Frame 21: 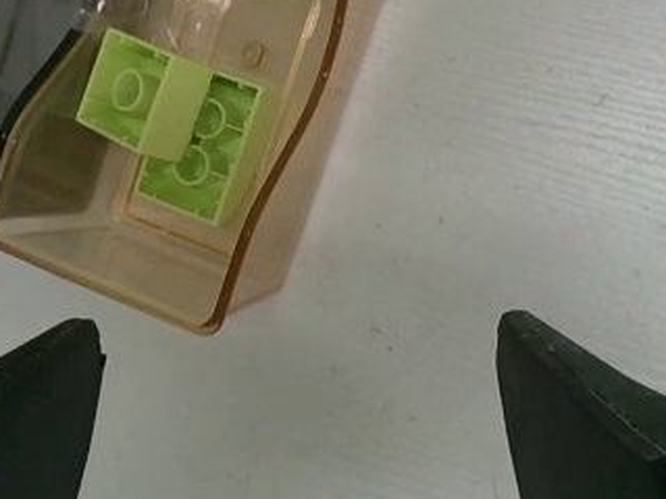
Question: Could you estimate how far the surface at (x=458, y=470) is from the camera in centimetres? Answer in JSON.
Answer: {"answer_cm": 27.4}

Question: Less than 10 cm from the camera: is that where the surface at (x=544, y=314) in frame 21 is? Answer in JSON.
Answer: {"answer": false}

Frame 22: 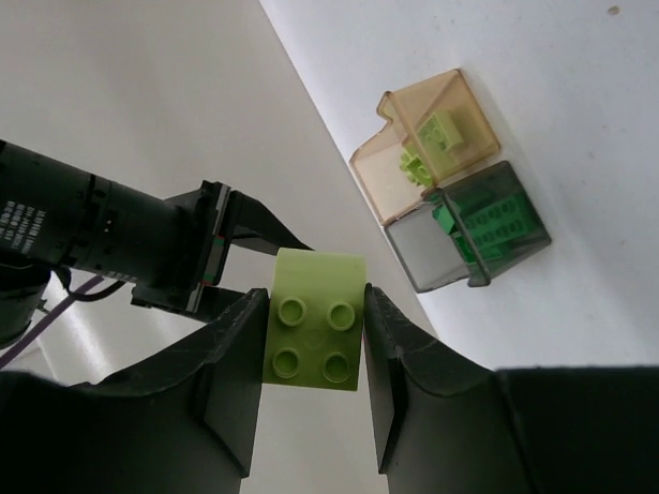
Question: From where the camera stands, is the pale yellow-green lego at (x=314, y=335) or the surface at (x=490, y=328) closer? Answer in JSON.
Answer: {"answer": "pale yellow-green lego at (x=314, y=335)"}

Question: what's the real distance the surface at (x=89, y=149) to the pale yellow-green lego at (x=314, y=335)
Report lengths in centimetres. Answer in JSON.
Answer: {"answer_cm": 64.6}

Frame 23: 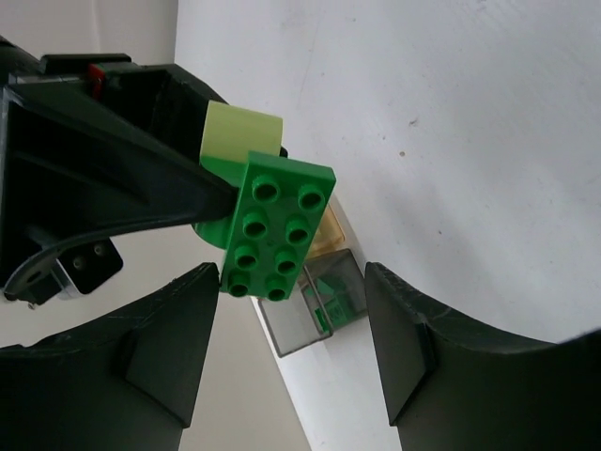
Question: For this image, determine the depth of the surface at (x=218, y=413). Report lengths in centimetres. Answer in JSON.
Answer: {"answer_cm": 60.1}

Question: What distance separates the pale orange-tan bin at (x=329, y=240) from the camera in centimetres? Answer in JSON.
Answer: {"answer_cm": 39.8}

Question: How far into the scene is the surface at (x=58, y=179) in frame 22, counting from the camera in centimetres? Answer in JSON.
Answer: {"answer_cm": 21.9}

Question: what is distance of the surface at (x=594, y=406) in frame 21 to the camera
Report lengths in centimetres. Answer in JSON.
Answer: {"answer_cm": 9.9}

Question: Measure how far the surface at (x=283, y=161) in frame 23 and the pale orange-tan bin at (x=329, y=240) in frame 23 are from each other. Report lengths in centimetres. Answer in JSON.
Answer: {"answer_cm": 27.6}

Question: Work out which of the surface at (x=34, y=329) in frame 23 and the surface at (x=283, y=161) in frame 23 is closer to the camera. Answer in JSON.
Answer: {"answer": "surface at (x=283, y=161) in frame 23"}

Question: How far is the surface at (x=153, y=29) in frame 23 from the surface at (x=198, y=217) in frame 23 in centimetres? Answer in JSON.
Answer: {"answer_cm": 80.2}

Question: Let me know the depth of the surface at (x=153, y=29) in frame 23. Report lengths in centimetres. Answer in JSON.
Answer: {"answer_cm": 76.6}

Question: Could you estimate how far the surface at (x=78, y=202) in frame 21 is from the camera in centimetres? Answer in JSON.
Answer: {"answer_cm": 29.1}

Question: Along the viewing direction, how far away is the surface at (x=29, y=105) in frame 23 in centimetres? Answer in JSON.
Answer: {"answer_cm": 12.0}

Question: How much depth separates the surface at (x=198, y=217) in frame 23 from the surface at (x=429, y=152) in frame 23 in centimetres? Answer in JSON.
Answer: {"answer_cm": 13.9}

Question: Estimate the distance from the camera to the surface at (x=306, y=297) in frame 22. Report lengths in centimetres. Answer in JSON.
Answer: {"answer_cm": 13.7}

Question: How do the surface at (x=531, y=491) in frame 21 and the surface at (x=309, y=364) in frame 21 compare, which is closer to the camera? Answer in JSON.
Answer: {"answer": "surface at (x=531, y=491) in frame 21"}

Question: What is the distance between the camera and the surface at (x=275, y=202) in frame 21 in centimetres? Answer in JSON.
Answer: {"answer_cm": 28.4}

